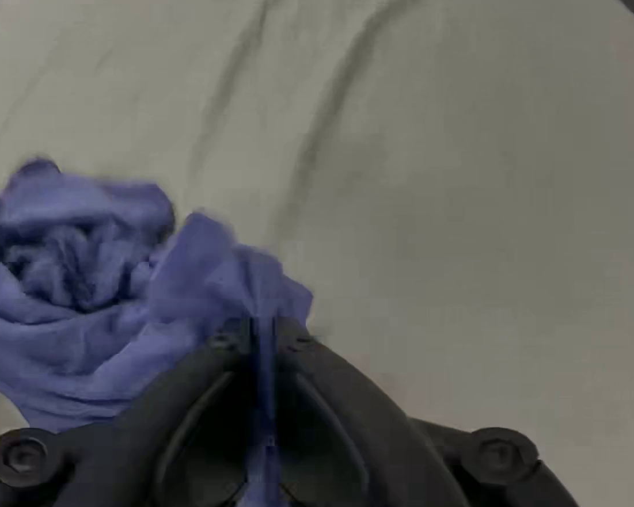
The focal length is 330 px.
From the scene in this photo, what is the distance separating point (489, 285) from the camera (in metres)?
0.182

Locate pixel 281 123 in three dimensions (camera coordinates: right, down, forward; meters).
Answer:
(-0.024, -0.094, 0.223)

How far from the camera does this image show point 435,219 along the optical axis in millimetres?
196

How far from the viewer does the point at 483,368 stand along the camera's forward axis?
16.8 cm

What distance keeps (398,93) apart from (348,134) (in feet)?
0.190

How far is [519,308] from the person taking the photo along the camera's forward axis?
17.6 cm

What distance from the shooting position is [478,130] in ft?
0.703

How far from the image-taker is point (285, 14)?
26.8 cm

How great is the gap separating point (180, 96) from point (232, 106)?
5.4 cm

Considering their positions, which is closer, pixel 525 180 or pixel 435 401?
pixel 435 401

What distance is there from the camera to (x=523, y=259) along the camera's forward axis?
18.4cm

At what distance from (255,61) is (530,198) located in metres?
0.246

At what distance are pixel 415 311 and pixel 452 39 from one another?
0.811ft

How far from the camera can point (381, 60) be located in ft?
0.788

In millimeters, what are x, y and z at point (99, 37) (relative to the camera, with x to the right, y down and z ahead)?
(-273, -270, 287)

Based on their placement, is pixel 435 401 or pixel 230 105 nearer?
pixel 435 401

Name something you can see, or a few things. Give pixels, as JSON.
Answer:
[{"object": "shirt", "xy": [40, 285]}]
